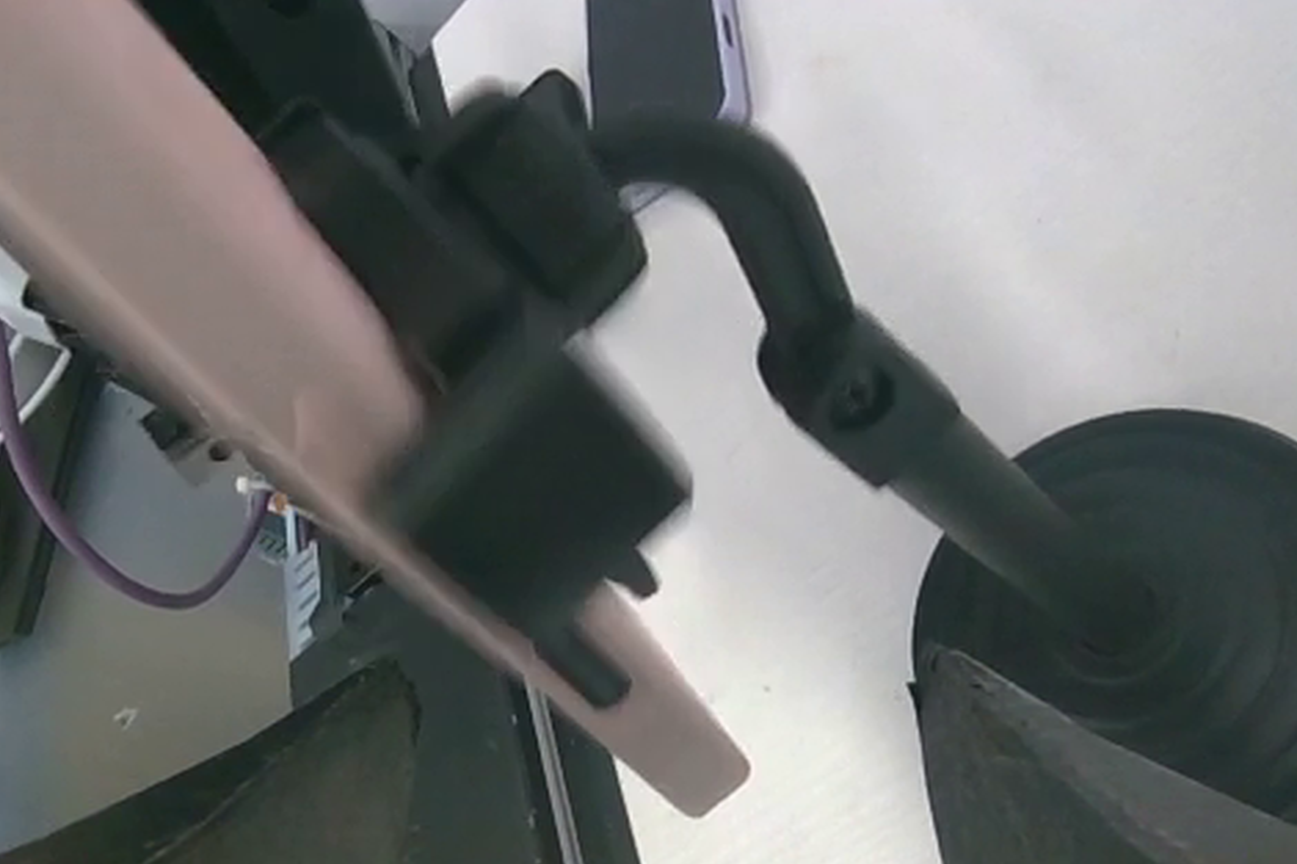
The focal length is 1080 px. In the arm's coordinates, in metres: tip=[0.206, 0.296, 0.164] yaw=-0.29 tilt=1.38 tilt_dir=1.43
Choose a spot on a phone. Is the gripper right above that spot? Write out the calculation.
Phone: pixel (663, 28)
Spot straight below the gripper: (1072, 841)
Offset right in the picture ≈ -0.111 m
Offset up in the picture ≈ 0.349 m
Picture right, in the arm's axes = (cos(yaw), sin(yaw)) = (cos(-0.29), sin(-0.29)) = (0.958, -0.286)
Picture up, in the arm's axes = (-sin(yaw), cos(yaw)) = (0.286, 0.958)
Move = offset right × picture right + offset up × picture up = -0.111 × (0.958, -0.286) + 0.349 × (0.286, 0.958) = (-0.007, 0.366) m
Goal = tip + move = (0.206, 0.296) + (-0.007, 0.366) = (0.199, 0.662) m
Distance to move = √((-0.007)² + 0.366²) = 0.366 m
Lined up (within 0.02 m)? 0.366 ≥ 0.02, so no
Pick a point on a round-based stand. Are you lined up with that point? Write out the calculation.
Round-based stand: pixel (1265, 683)
Spot straight below the gripper: (1072, 841)
Offset right in the picture ≈ 0.050 m
Offset up in the picture ≈ 0.028 m
Picture right, in the arm's axes = (cos(yaw), sin(yaw)) = (cos(-0.29), sin(-0.29)) = (0.958, -0.286)
Picture up, in the arm's axes = (-sin(yaw), cos(yaw)) = (0.286, 0.958)
Move = offset right × picture right + offset up × picture up = 0.050 × (0.958, -0.286) + 0.028 × (0.286, 0.958) = (0.056, 0.013) m
Goal = tip + move = (0.206, 0.296) + (0.056, 0.013) = (0.262, 0.309) m
Distance to move = √(0.056² + 0.013²) = 0.057 m
Lined up (within 0.02 m)? 0.057 ≥ 0.02, so no
